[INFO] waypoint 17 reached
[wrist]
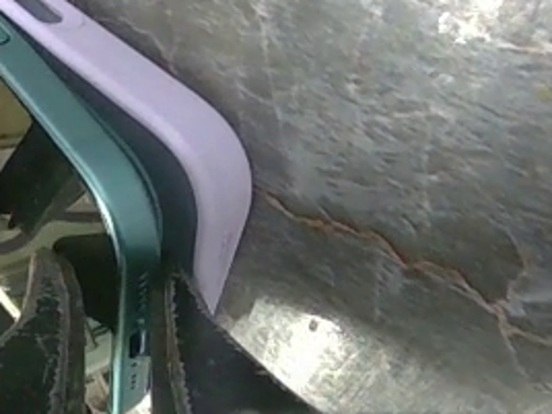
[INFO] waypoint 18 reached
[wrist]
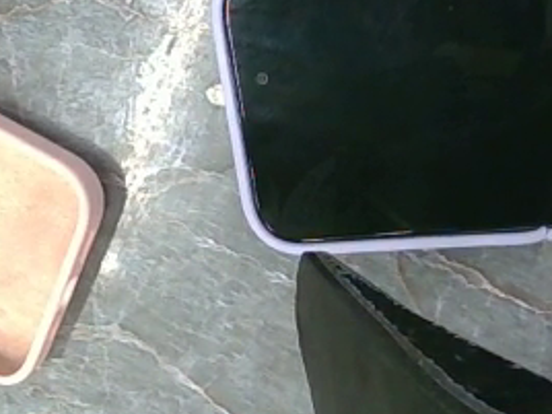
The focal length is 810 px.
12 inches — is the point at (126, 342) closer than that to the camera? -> Yes
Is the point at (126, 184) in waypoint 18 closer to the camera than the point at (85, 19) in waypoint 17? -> No
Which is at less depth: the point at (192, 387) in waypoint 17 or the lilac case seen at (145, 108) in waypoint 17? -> point at (192, 387) in waypoint 17
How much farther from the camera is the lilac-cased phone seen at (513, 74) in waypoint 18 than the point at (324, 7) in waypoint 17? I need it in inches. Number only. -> 3
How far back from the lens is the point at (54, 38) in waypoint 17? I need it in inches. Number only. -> 5
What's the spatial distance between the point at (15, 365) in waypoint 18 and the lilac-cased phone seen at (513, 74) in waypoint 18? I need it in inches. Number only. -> 6
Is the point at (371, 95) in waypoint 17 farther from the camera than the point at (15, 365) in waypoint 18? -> No
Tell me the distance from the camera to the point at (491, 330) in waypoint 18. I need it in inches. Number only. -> 8
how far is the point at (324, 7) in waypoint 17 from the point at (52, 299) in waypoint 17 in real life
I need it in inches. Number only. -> 2
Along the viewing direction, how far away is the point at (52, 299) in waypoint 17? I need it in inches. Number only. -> 4
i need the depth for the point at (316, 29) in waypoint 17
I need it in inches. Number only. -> 4
